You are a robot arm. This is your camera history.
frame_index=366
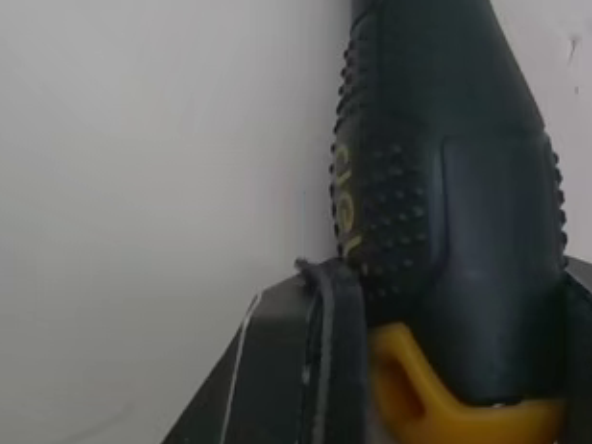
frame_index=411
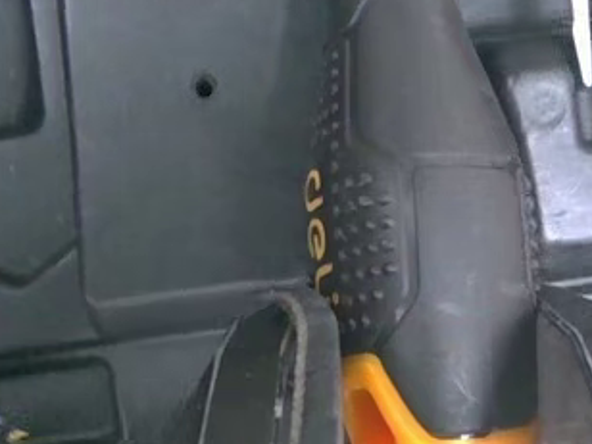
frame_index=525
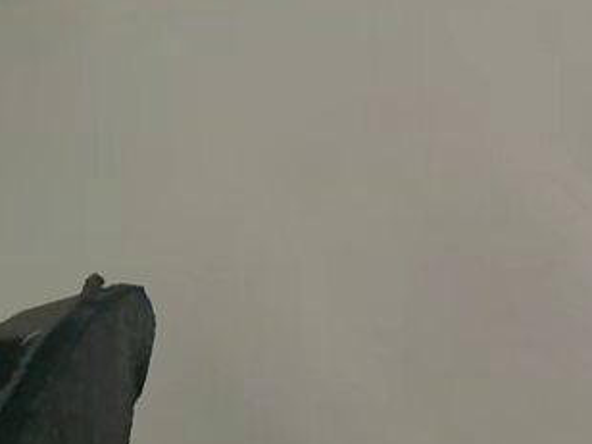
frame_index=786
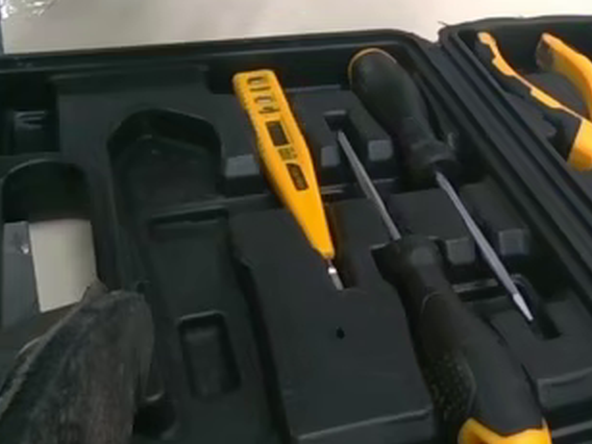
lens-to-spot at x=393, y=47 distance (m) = 0.336
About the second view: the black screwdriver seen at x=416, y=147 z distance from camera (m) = 0.086
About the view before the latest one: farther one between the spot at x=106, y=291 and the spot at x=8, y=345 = spot at x=106, y=291
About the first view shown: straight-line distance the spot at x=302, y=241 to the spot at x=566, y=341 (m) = 0.035
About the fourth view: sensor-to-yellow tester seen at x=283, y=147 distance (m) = 0.282
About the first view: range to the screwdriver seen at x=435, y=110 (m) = 0.086
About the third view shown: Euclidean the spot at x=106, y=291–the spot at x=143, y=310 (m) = 0.010
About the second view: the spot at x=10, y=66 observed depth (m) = 0.129
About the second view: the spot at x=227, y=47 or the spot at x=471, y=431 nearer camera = spot at x=471, y=431
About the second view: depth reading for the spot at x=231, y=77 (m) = 0.116
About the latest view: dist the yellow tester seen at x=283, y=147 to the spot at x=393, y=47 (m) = 0.089
